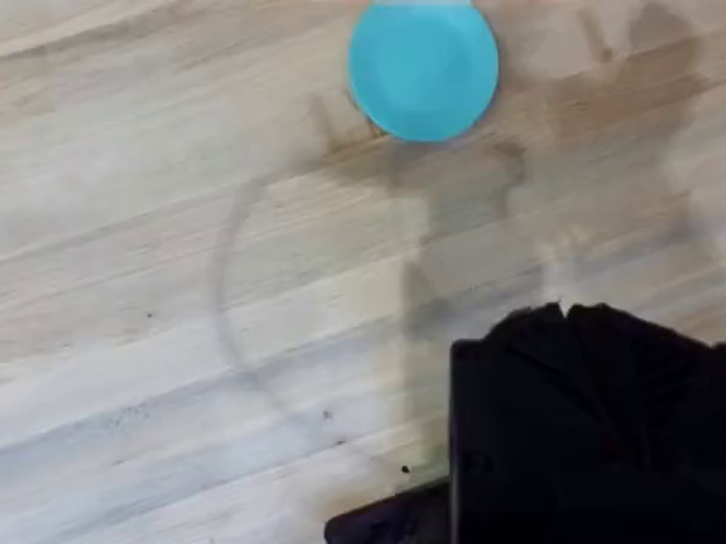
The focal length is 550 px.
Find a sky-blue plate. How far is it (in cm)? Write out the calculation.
Position in the image: (424, 67)
Edges: (350, 72), (496, 72)
Size in pixels = 496 - 350 = 146 px
Actual size ≈ 11.3 cm
Distance from the camera = focal length * actual size / size in pixels = 550 * 11.3 / 146 = 42.6 cm
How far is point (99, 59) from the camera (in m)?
0.409
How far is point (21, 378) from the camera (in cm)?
43.5
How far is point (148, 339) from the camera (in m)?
0.439
